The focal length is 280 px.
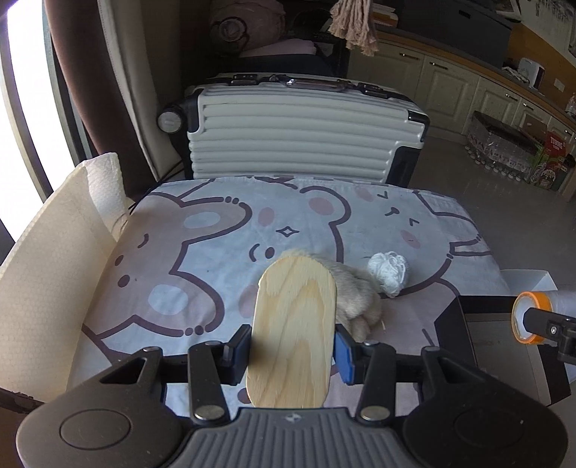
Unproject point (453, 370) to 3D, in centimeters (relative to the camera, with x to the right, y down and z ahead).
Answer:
(5.6, 4.4, 7.7)

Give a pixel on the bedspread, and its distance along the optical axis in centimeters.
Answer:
[226,255], 41.6 centimeters

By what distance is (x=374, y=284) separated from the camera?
39.0cm

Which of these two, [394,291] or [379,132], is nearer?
[394,291]

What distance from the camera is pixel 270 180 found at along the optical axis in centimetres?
54.5

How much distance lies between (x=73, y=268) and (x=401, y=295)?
52.0 cm

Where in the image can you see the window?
(15, 115)

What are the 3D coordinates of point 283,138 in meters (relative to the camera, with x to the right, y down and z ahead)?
(-0.009, -0.187, 0.543)

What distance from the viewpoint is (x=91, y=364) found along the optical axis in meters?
0.284

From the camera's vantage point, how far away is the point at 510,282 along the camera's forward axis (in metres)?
0.486

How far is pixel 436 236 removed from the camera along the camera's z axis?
0.485m

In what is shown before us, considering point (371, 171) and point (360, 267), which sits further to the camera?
point (371, 171)

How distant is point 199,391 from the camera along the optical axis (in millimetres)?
68

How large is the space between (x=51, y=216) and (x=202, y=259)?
10.90 inches

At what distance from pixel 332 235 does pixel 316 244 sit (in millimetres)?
33

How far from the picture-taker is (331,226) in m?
0.473

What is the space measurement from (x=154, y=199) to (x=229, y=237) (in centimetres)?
18.7

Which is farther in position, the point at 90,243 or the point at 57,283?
the point at 90,243

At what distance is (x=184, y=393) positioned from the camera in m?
0.271
